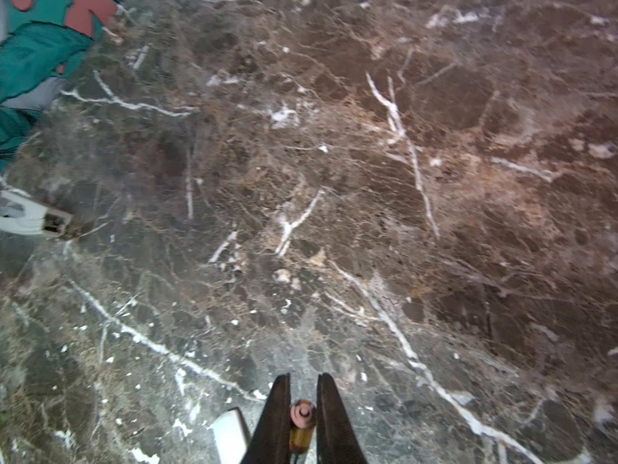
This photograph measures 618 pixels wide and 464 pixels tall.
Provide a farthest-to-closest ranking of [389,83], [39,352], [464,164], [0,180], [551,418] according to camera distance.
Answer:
1. [0,180]
2. [39,352]
3. [389,83]
4. [464,164]
5. [551,418]

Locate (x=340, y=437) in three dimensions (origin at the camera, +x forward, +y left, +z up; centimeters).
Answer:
(6.3, -0.8, -4.7)

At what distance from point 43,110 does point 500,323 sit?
0.713 meters

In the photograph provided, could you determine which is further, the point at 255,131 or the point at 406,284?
the point at 255,131

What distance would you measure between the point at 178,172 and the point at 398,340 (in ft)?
0.926

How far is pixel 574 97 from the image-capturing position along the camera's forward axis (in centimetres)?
21.3

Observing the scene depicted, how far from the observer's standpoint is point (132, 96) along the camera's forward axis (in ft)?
1.187

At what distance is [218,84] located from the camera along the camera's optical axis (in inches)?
12.72

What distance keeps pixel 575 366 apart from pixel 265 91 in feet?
1.129

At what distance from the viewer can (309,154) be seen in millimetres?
262

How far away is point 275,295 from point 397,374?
11.3 cm

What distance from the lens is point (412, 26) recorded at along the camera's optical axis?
0.271 meters

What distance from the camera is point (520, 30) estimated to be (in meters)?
0.240

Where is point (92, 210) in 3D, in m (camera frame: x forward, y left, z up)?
(0.323, 0.276, 0.026)

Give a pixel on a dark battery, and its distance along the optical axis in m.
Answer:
(303, 416), 0.076 m

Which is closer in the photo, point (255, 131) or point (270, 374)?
point (270, 374)

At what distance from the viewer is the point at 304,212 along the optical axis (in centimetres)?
24.6

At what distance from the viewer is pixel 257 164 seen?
0.901 ft
